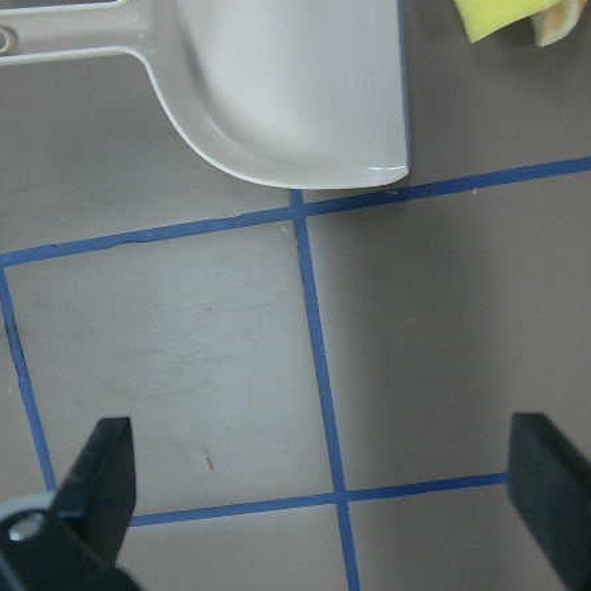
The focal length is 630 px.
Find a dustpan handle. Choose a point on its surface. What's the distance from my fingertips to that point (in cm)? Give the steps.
Where the fingertips would meet: pixel (321, 420), depth ≈ 15.9 cm
Dustpan handle: pixel (22, 35), depth ≈ 39.0 cm
Ahead = object depth - fingertip depth = 39.0 - 15.9 = 23.1 cm
Right of the fingertips ≈ -17.0 cm
Down from the fingertips ≈ -18.4 cm
Total distance = √(ahead² + right² + down²) = √(23.1² + (-17.0)² + (-18.4)²) = 34.1 cm
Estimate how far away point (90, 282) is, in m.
0.485
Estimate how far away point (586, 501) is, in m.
0.109
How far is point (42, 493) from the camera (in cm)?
50.8
